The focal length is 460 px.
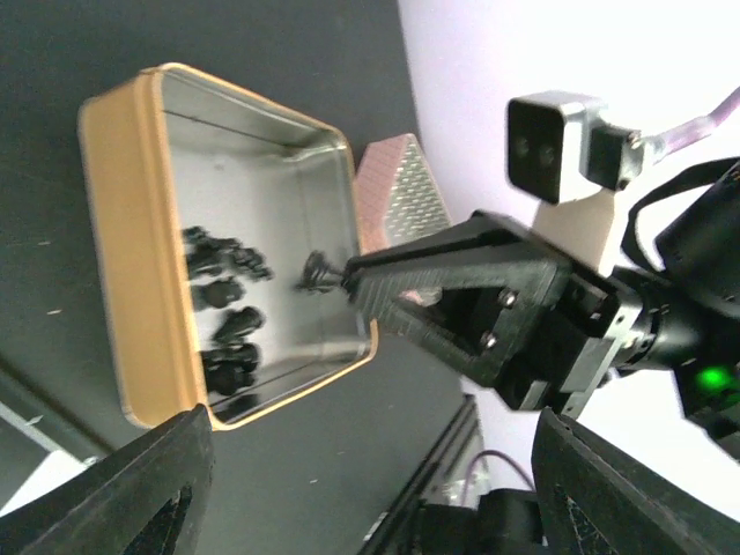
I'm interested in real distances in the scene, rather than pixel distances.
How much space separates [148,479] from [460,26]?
31.13 inches

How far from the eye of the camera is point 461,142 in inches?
28.66

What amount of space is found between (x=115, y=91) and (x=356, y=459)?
0.349 metres

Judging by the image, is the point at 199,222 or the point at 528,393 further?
the point at 199,222

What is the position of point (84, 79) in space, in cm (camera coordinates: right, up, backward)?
(-15.0, 10.5, -23.4)

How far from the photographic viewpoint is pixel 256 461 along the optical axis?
0.309 metres

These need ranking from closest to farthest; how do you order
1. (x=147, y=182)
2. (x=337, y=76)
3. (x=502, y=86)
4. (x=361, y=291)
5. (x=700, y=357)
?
(x=361, y=291)
(x=147, y=182)
(x=700, y=357)
(x=337, y=76)
(x=502, y=86)

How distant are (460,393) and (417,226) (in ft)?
0.940

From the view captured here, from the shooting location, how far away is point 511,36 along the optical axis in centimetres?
67.8

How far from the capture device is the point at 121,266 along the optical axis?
222 millimetres

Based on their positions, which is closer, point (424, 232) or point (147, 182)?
point (147, 182)

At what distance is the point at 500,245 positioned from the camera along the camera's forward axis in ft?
0.691

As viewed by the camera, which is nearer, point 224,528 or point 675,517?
point 675,517

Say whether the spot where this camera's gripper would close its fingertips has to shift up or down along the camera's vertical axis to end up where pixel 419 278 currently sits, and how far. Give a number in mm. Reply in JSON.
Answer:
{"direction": "up", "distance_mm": 34}

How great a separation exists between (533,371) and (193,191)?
225 millimetres

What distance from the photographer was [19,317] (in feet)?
0.638

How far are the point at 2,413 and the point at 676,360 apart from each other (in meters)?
0.309

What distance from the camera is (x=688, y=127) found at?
0.179 m

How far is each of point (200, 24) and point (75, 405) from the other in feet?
0.849

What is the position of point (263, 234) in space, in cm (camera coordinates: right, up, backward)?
(-8.1, 3.5, -34.0)

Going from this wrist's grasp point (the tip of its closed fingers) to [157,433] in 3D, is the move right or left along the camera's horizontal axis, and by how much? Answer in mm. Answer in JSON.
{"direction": "left", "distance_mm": 38}

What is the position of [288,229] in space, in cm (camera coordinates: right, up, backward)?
(-6.7, 4.1, -36.9)

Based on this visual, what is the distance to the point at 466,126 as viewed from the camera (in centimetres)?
72.2

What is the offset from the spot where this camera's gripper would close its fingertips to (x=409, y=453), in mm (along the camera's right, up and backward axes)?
(44, -168, -431)

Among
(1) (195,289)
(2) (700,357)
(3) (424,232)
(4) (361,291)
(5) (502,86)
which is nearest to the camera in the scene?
(4) (361,291)

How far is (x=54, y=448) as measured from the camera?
0.611 feet

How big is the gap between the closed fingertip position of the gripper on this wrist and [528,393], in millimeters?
116
